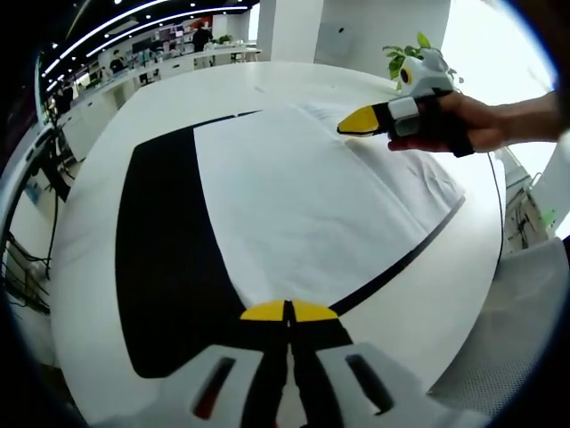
Query: Tell me the distance between the camera and the blank page near (294, 197).
(A) 0.175 metres (B) 0.095 metres
Result: A
Query: Range to the spot at pixel (345, 347)?
(A) 0.167 metres (B) 0.060 metres (C) 0.036 metres (D) 0.100 metres
Result: B
Query: Ranking the black cover near (161, 259) and the spot at pixel (309, 120) by distance from the camera, which comes out farther?
(A) the black cover near (161, 259) (B) the spot at pixel (309, 120)
Result: B
Query: Estimate depth: the spot at pixel (328, 139).
(A) 0.240 metres (B) 0.422 metres (C) 0.742 metres
Result: A
Query: distance camera the spot at pixel (431, 179)
(A) 0.127 metres (B) 0.075 metres (C) 0.216 metres (D) 0.367 metres
Result: C
Query: Estimate the camera's range to the spot at pixel (332, 160).
(A) 0.066 metres (B) 0.118 metres (C) 0.212 metres
Result: C
Query: Work out how far the black cover near (161, 259) is from the blank page near (294, 197).
(A) 0.132 metres (B) 0.029 metres (C) 0.062 metres (D) 0.283 metres
Result: A
